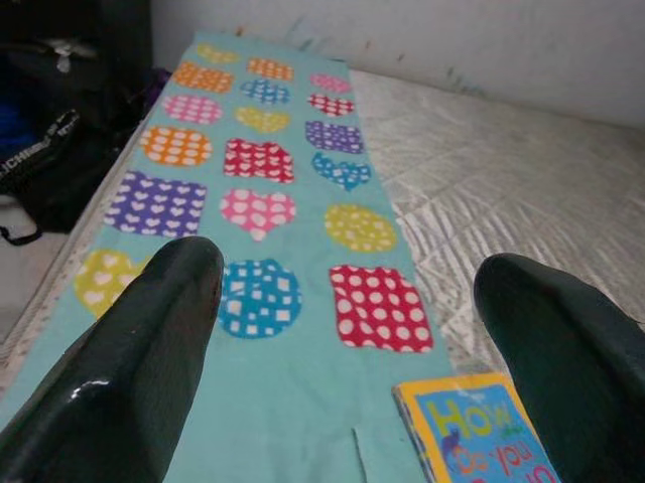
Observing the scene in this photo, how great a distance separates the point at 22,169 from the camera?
3.475 ft

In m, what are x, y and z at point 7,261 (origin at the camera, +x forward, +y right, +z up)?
(0.975, -0.761, -0.046)

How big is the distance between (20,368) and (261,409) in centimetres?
23.8

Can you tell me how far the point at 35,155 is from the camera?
105.8 centimetres

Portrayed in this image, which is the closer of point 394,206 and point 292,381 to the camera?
point 292,381

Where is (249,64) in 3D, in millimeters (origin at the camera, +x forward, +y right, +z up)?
(1141, -215, 495)

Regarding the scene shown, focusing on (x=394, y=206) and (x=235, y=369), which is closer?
(x=235, y=369)

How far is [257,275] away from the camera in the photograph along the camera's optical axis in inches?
22.29

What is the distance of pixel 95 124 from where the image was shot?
105.9 cm

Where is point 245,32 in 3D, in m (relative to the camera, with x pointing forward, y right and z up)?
(1.302, -0.258, 0.669)

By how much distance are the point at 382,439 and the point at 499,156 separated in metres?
0.899

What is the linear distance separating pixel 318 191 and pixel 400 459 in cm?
47.4

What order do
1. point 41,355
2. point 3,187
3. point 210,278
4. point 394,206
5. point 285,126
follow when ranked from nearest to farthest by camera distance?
point 210,278 → point 41,355 → point 394,206 → point 285,126 → point 3,187

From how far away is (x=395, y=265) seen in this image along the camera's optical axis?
65.4 cm

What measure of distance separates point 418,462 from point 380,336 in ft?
0.518

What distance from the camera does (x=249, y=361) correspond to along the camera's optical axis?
1.520 feet

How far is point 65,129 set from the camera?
3.457ft

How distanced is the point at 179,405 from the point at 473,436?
18.40 inches

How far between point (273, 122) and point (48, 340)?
2.122 feet

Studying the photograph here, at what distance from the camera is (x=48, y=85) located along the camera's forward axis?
102.5 cm

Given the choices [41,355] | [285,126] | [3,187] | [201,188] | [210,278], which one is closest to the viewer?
[210,278]

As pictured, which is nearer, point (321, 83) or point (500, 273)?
point (500, 273)

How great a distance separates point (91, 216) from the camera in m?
0.571
